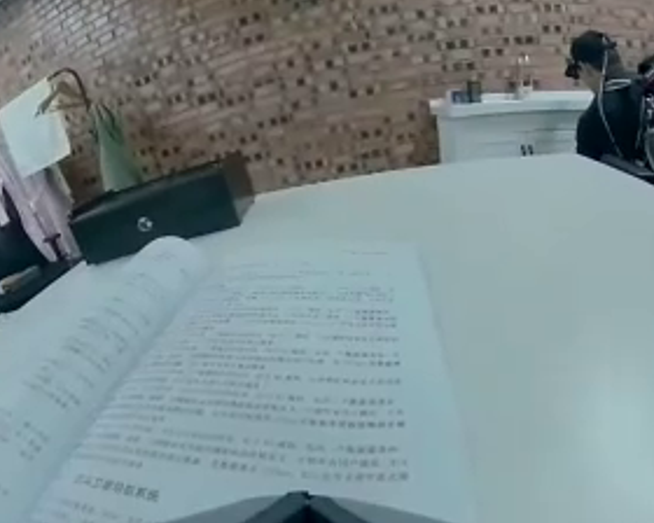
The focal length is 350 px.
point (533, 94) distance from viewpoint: 176 centimetres.
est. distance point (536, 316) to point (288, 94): 207 centimetres.
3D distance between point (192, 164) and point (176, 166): 12 centimetres.
